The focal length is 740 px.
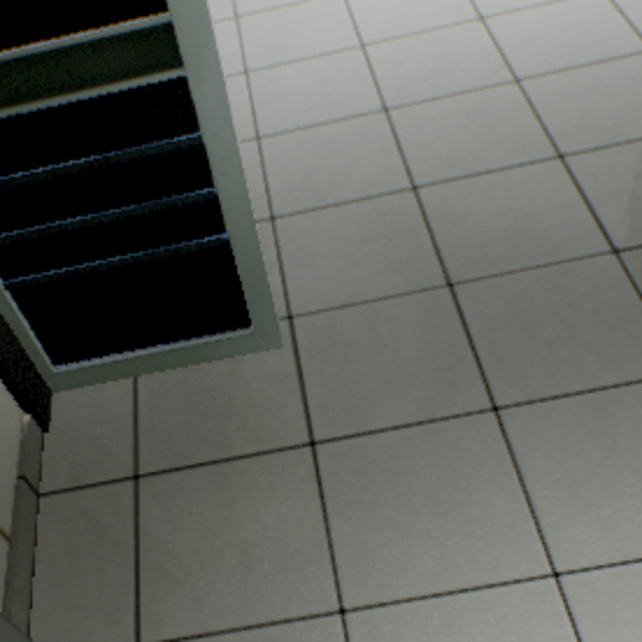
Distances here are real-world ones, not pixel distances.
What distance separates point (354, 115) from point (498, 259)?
987mm

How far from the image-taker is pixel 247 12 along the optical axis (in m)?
3.83

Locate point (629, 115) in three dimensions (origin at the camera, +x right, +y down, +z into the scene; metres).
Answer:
(1.06, -0.67, 2.88)

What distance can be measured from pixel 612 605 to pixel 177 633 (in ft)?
3.29

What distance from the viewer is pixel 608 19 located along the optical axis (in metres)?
3.34

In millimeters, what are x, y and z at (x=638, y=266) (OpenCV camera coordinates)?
(930, -130, 2353)

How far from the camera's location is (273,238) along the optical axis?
105 inches

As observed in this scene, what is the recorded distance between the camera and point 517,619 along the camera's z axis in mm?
1608

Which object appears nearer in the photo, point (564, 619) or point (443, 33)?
point (564, 619)

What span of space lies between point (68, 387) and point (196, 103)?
0.98 m

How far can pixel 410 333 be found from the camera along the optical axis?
227cm

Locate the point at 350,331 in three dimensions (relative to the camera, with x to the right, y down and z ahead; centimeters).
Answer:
(8, 5, 231)

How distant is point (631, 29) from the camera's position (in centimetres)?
327

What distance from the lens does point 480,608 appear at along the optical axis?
1.64m

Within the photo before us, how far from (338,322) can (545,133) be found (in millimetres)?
1103

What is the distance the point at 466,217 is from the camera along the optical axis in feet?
8.56

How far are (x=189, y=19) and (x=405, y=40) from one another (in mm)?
1997

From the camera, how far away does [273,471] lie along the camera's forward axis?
197 centimetres

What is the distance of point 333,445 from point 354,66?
191 cm
